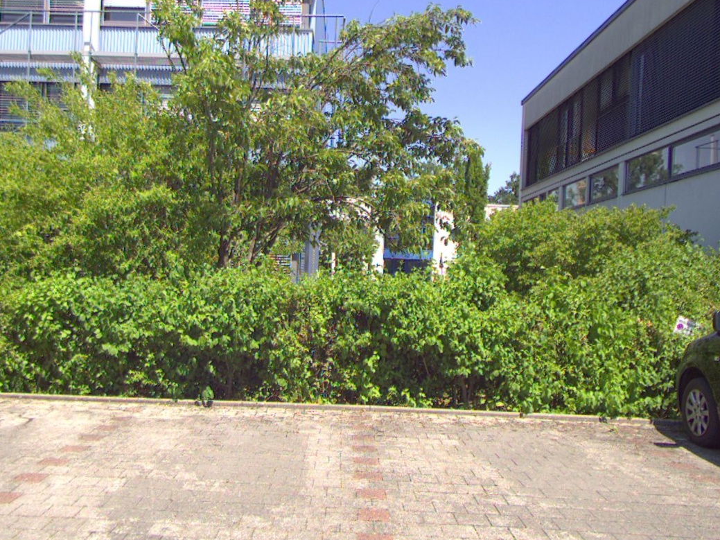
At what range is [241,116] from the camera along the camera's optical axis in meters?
8.20

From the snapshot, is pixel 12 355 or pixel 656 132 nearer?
pixel 12 355

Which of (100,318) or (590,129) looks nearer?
(100,318)

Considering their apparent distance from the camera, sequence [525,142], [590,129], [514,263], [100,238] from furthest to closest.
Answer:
[525,142]
[590,129]
[514,263]
[100,238]

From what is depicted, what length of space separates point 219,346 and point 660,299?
498cm

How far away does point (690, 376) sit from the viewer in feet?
22.4

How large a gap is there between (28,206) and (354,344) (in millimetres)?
4535

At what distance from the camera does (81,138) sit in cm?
870

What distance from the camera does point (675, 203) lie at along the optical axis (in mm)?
17421

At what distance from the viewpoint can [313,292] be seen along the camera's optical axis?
309 inches

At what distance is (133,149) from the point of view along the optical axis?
28.3 feet

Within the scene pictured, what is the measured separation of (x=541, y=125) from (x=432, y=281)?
23452mm

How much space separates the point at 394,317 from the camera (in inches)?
296

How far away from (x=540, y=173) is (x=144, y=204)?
2251 cm

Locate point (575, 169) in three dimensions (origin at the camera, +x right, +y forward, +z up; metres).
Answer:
(7.48, 24.83, 3.38)

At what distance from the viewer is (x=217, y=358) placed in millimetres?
8168

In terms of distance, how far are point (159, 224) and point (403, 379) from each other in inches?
168

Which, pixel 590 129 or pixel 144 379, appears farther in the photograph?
pixel 590 129

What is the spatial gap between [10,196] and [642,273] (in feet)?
30.6

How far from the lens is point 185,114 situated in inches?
369

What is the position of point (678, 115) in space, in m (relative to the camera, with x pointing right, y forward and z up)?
(7.67, 17.44, 3.61)

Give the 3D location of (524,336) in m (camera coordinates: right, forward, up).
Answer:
(1.80, 7.83, -0.71)

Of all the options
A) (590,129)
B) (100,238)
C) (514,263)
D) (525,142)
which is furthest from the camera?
(525,142)
